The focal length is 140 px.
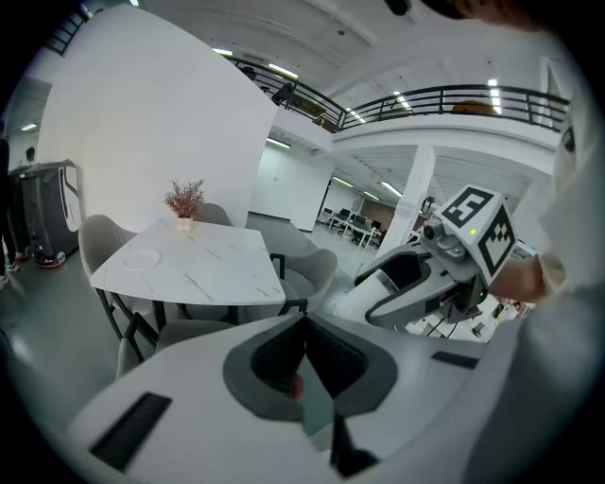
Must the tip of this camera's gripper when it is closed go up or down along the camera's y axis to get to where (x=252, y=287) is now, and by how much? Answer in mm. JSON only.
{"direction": "down", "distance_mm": 108}

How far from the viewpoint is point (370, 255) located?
4.377 m

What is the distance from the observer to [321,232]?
554.8 centimetres

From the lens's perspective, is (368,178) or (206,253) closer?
(206,253)

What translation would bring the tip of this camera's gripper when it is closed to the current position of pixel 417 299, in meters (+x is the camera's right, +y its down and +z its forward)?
(0.104, 0.002, 0.003)

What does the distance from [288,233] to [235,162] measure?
9.089 feet

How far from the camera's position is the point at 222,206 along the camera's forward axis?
61.28 inches

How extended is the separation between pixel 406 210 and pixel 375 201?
4098mm

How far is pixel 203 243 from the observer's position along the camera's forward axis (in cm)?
62.9

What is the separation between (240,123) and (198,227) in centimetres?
131.6

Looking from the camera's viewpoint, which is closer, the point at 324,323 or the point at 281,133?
the point at 324,323

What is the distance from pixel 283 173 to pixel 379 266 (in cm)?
460.9

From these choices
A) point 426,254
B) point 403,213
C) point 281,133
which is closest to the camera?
point 426,254

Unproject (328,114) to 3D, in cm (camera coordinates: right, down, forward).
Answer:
(67.3, -345.5, 303.8)

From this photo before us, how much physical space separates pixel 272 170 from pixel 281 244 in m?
2.412

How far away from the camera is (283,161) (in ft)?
13.114

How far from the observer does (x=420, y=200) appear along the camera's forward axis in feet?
4.971

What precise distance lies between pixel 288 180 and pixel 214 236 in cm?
410.4

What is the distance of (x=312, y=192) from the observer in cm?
481.0

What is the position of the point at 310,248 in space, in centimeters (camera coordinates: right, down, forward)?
(17.9, 12.4, 357.0)

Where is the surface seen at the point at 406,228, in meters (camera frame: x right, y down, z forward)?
(1.362, -0.199, 1.655)

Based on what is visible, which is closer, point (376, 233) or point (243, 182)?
point (243, 182)

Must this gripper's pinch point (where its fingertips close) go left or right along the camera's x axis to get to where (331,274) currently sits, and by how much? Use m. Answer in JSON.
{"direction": "right", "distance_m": 0.164}

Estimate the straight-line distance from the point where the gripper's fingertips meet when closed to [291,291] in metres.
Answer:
0.968

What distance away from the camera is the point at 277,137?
11.420 ft

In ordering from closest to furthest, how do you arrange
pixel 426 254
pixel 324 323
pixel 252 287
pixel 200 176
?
1. pixel 324 323
2. pixel 426 254
3. pixel 252 287
4. pixel 200 176

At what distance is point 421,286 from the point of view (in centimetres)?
12.0
